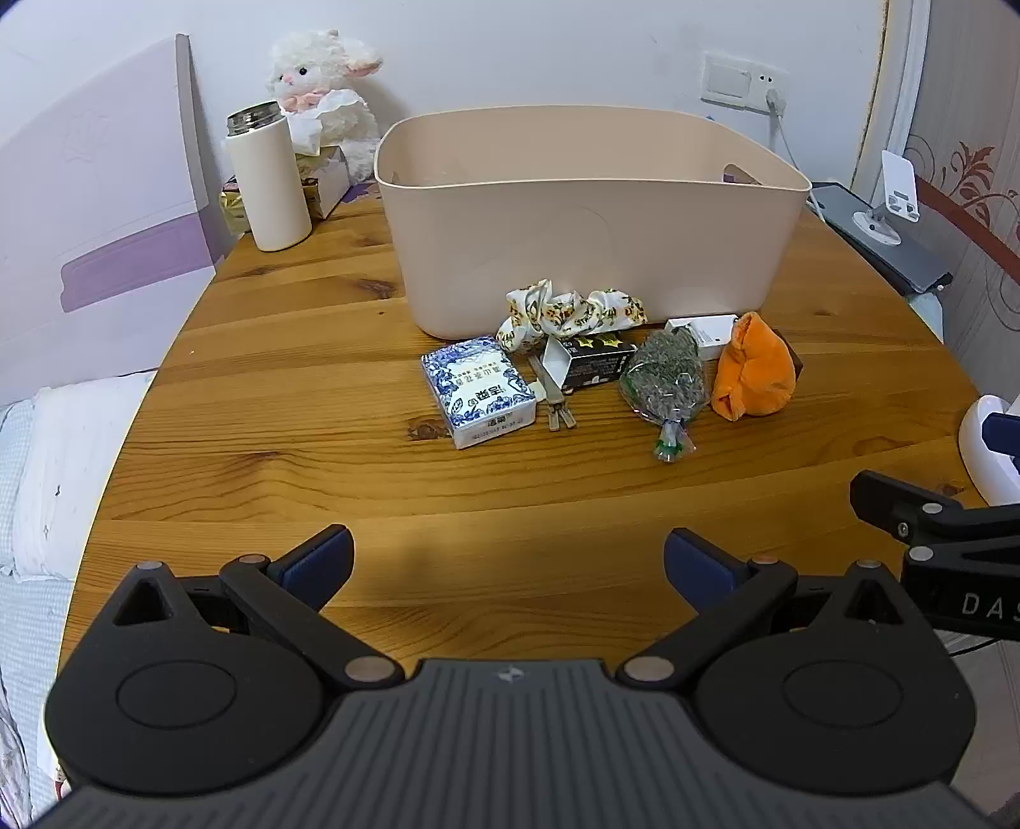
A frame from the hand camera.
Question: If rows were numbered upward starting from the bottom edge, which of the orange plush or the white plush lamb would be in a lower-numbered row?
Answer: The orange plush

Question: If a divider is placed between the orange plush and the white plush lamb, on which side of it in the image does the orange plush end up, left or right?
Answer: Right

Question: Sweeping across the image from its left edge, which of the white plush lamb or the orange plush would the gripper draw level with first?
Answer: The white plush lamb

